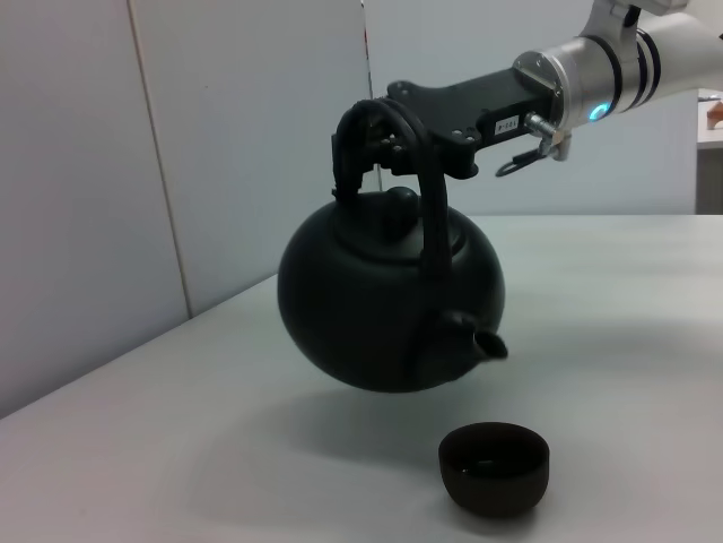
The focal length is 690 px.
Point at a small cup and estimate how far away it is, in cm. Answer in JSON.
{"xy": [495, 467], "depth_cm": 34.6}
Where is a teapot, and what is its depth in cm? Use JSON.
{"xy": [390, 300], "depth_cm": 32.9}
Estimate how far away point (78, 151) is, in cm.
54.5
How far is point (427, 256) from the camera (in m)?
0.327
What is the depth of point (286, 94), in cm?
76.8
